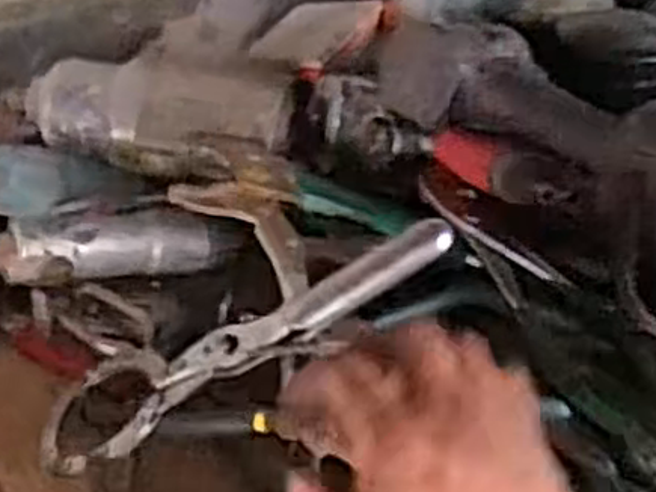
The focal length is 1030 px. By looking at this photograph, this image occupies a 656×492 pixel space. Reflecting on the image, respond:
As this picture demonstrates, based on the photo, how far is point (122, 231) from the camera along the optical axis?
0.614 m

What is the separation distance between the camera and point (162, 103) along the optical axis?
2.134 feet

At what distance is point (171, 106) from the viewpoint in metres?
0.652

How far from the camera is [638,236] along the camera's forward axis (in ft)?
1.714

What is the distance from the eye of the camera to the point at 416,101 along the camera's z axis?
24.51 inches

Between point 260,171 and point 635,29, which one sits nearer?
point 260,171

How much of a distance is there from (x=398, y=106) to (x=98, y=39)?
28.7 centimetres

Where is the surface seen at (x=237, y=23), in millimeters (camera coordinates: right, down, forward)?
(-62, -154, 718)

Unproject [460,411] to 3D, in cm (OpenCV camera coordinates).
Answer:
(4.7, 5.9, 36.4)

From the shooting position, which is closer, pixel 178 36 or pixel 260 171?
pixel 260 171

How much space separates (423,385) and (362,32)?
1.323 feet

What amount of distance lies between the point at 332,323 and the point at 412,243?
0.057m

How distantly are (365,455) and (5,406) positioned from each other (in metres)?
0.302

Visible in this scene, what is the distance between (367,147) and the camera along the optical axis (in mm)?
654

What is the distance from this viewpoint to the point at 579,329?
0.555 m

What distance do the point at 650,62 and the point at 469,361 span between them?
1.274 ft

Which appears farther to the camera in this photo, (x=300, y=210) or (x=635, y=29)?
(x=635, y=29)

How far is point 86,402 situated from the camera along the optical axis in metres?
0.573

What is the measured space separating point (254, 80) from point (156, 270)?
5.49 inches

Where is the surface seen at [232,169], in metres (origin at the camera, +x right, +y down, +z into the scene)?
(-0.058, -0.047, 0.639)

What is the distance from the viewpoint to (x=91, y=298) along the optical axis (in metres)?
0.618
